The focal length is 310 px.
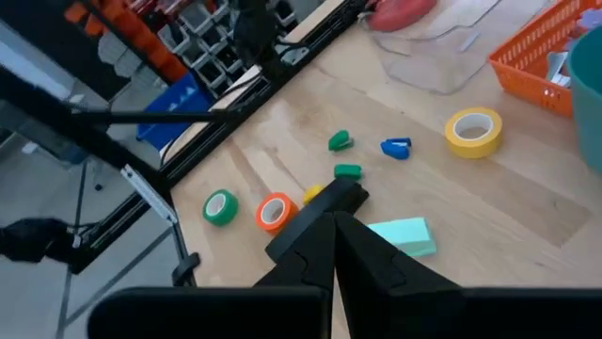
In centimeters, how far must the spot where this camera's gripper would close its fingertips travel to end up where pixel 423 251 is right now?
26.2

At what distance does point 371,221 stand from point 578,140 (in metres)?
0.24

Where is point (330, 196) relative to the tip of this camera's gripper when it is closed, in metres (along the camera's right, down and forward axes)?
(0.026, 0.013, 0.280)

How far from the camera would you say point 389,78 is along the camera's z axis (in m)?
0.53

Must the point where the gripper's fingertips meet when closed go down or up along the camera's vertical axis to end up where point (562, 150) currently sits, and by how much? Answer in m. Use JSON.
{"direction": "up", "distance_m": 0.041}

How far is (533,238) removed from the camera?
292 mm

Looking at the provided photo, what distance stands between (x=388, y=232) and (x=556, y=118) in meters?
0.24

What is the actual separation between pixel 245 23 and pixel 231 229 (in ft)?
1.22

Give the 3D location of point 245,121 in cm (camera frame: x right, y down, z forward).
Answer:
(-12.7, -11.4, 68.5)

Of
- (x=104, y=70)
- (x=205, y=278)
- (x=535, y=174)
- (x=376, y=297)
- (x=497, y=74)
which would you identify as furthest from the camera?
(x=104, y=70)

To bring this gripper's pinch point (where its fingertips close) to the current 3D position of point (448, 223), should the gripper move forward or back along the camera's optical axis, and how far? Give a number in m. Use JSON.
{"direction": "forward", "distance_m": 0.232}

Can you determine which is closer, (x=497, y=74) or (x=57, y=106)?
(x=497, y=74)

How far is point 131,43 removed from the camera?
224.6 cm

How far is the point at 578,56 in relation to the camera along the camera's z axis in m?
0.26

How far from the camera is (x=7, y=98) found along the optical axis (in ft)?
1.52

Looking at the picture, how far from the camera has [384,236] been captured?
323mm

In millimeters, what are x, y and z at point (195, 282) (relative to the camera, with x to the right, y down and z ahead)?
(-172, 180, 486)

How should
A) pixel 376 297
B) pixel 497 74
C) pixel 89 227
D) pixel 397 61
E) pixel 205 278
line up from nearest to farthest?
pixel 376 297
pixel 497 74
pixel 205 278
pixel 397 61
pixel 89 227

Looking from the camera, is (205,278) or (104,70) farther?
(104,70)

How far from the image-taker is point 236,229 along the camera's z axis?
507mm

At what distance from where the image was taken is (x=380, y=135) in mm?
464

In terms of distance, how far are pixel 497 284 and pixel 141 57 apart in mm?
2674

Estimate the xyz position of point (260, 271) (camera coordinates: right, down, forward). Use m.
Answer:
(-0.060, 0.144, 0.434)

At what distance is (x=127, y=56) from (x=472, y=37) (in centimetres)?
253.2

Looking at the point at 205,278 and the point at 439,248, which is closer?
the point at 439,248

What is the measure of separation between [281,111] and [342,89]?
13.8cm

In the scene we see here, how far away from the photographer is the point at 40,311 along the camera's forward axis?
225.6cm
